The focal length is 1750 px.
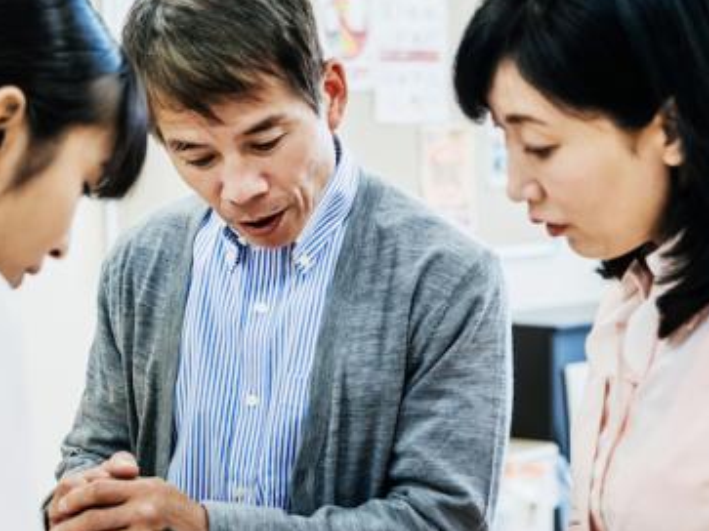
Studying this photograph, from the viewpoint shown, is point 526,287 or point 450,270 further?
point 526,287

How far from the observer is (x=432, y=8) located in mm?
5581

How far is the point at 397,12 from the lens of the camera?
5.46m

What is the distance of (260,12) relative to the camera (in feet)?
6.33

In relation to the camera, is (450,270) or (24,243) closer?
(24,243)

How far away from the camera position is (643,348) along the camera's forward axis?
5.51 ft

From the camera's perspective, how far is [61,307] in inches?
180

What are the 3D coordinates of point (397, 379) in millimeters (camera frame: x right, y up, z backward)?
(48, -128, -1969)

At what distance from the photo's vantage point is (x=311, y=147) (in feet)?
6.60

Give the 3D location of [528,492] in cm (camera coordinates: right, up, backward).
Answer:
(51, -66, -512)

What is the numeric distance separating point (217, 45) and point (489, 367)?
0.47 m

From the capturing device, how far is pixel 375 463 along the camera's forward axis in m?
1.97

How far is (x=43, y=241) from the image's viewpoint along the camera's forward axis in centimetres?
139

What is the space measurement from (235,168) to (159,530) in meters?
0.42

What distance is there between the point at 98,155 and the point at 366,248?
25.4 inches

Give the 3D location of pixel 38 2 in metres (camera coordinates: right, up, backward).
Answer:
(-0.24, 0.20, -1.34)

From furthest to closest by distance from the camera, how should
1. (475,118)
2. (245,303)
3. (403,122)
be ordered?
1. (403,122)
2. (245,303)
3. (475,118)

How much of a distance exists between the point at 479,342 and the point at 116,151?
2.14ft

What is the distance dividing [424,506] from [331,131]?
1.55 ft

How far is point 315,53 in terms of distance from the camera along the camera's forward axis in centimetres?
198

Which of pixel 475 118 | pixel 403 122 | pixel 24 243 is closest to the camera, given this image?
pixel 24 243

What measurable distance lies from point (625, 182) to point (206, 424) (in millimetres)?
694
